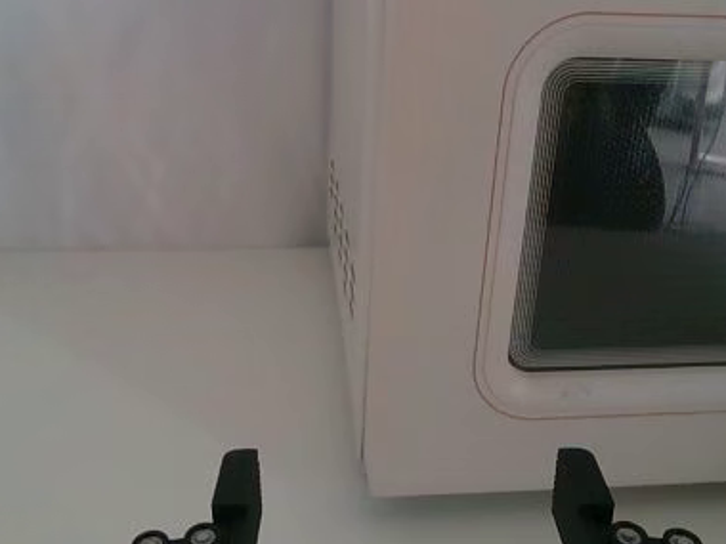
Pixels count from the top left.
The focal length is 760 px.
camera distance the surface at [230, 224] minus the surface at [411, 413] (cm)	26.6
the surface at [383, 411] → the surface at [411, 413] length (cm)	1.1
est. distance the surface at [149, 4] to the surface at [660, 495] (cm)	41.8
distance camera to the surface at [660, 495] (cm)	35.2
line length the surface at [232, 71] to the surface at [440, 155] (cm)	30.3
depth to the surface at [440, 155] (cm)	25.8
